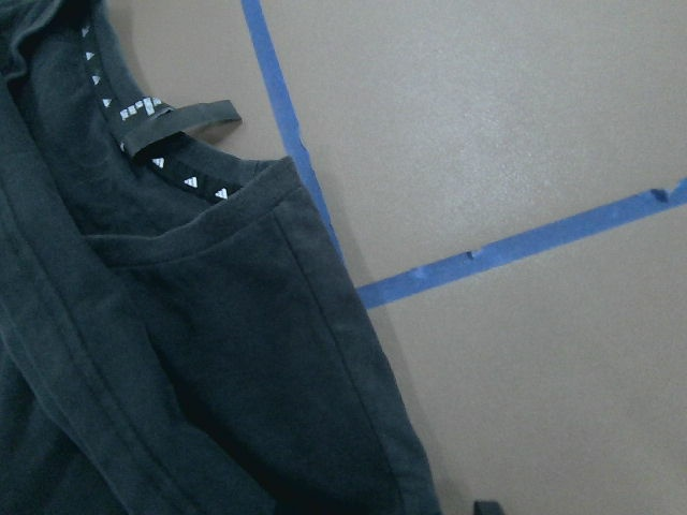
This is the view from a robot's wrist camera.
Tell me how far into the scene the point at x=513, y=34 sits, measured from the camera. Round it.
23 centimetres
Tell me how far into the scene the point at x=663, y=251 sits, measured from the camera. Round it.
18 centimetres
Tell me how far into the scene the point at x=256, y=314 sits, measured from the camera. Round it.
19 centimetres
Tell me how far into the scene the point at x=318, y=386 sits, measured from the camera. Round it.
18 centimetres
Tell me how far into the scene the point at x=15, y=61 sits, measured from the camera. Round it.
28 centimetres
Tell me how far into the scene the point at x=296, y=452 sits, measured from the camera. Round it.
17 centimetres
